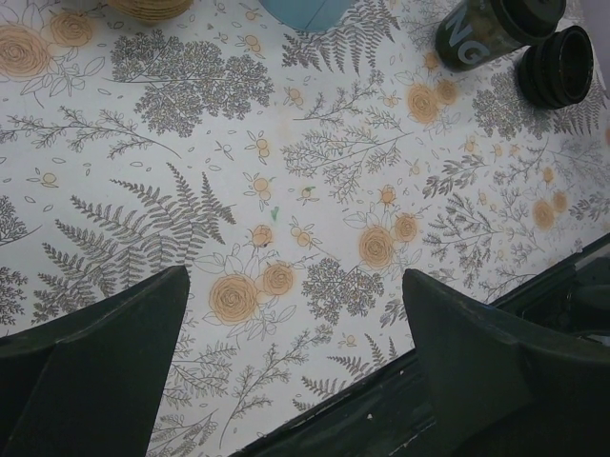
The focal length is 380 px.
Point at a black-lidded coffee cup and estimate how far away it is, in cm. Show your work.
Location: (481, 30)
Endpoints: (436, 35), (551, 35)
Size in pixels = 551 − 436 = 115 px
Physical size ≈ 11.1 cm
Distance = focal length × physical size / size in pixels = 380 × 11.1 / 115 = 36.7 cm
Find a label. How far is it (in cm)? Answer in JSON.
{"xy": [473, 51], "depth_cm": 38.7}
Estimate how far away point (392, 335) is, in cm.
36.1
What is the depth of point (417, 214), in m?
0.389
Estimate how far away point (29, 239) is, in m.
0.253
